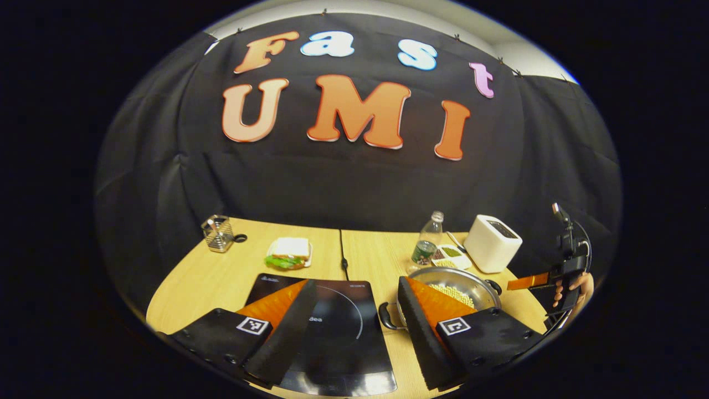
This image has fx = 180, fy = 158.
Length of the straight line joining the point seen at [309, 261] and the spot at pixel [356, 220]? Reply in plain English.
Answer: Estimated: 0.317 m.
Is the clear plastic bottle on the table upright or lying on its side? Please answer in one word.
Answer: Upright
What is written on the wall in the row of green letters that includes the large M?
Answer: Those letters are orange, not green; they read "UMI".
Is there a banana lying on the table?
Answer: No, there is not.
